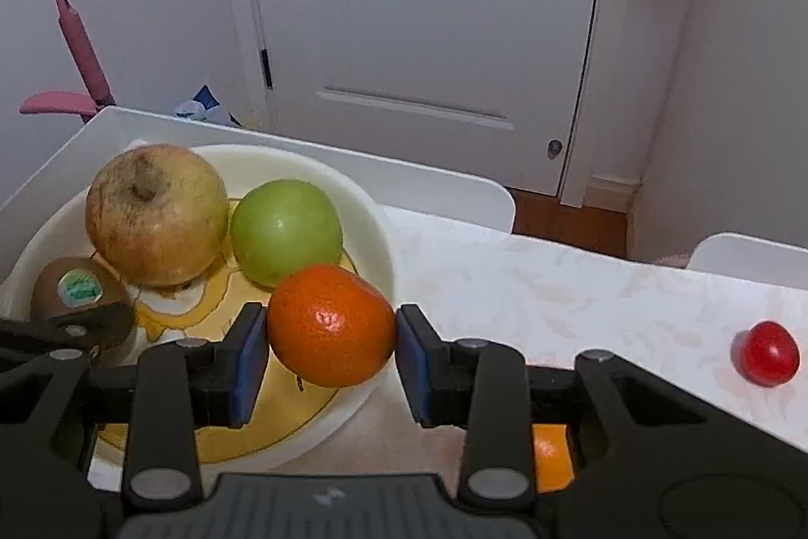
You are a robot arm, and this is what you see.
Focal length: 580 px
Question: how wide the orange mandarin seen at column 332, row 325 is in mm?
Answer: ~32 millimeters

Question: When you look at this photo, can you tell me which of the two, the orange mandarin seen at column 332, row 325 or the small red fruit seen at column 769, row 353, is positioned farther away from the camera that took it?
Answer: the small red fruit

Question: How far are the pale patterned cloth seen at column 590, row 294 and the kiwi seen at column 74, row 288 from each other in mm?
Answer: ~253 millimeters

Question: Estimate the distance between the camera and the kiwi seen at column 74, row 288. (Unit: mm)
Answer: ~246 millimeters

